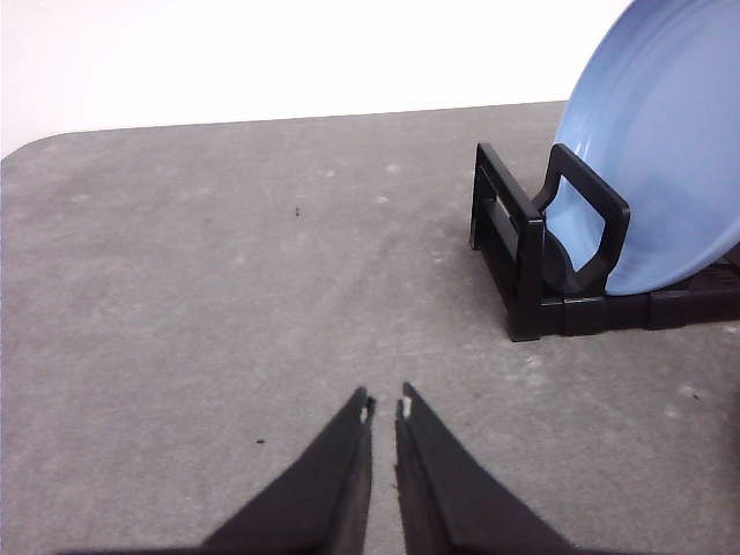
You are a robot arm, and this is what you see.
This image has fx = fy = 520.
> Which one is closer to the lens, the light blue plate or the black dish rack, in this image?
the black dish rack
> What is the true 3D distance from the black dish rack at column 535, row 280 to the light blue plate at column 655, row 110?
approximately 0.153 m
